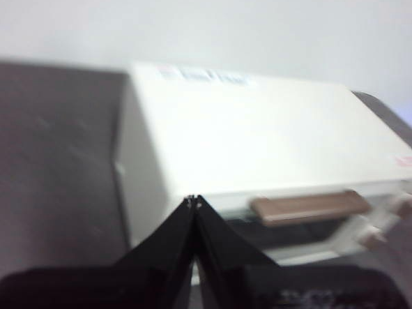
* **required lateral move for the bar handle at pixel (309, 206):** Right
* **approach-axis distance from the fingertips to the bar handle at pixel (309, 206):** 162mm
